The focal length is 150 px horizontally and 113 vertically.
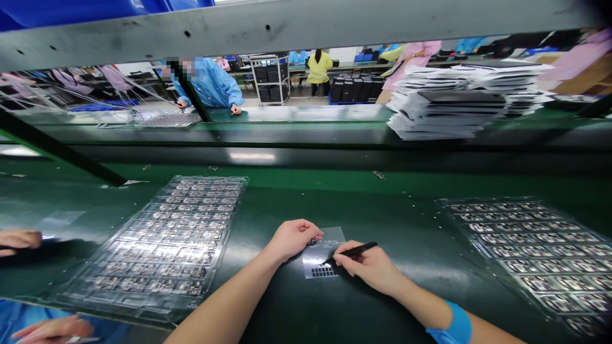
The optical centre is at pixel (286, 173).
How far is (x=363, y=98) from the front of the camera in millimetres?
3026

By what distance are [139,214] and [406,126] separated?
1.07m

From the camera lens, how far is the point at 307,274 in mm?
306

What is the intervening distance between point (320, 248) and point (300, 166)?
37.5 centimetres

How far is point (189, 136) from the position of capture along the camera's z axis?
3.753 ft

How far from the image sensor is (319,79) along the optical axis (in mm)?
3224

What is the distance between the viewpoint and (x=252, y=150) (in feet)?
2.38

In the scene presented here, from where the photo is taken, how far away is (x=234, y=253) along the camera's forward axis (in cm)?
34.9

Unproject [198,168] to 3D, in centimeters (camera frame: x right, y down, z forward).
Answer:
(-35.6, -2.7, 61.7)

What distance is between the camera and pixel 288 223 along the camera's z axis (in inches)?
12.82

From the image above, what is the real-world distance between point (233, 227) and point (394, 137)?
907 millimetres

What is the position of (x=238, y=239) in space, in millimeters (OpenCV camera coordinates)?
(-116, 214, 369)

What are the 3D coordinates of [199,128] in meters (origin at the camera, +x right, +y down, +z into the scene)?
(-0.598, -0.405, 1.040)

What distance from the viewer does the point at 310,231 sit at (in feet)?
1.06

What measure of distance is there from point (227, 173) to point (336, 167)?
0.43 metres

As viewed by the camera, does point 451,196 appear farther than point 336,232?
Yes

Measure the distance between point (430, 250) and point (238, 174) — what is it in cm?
58.8

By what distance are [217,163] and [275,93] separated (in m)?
3.15

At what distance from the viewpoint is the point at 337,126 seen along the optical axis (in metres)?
0.84
